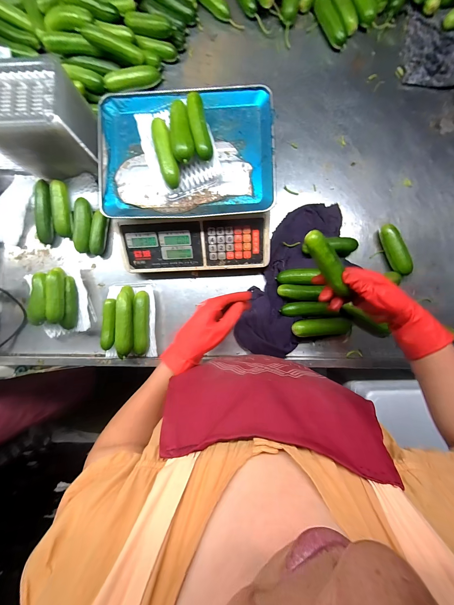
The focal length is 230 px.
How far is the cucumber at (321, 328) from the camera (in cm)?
48.3
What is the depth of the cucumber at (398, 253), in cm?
48.9
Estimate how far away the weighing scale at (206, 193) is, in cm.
45.1
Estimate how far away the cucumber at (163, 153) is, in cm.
40.1
